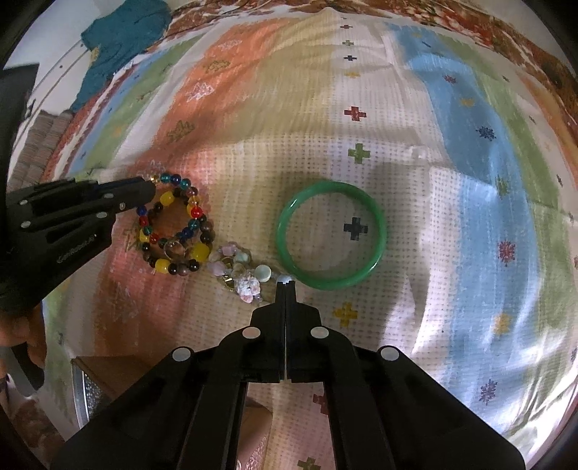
Input: For this image, determine the depth of the spot at [120, 150]. I need it in cm.
Output: 22.1
Input: Am I right that the spot at [260, 184] is closer to the camera than the spot at [209, 123], or not?
Output: yep
Input: Could you figure out which of the spot at [247, 252] and the spot at [391, 74] is farther away?
Output: spot at [391, 74]
Input: what depth is the spot at [190, 356] at
I need it in cm.
Output: 6.4
Input: I need to know if the spot at [209, 239] is closer than 12 centimetres to the camera.
Output: nope
Input: Between the spot at [247, 252] and the spot at [209, 239], how far is it (cm)?
Output: 3.4
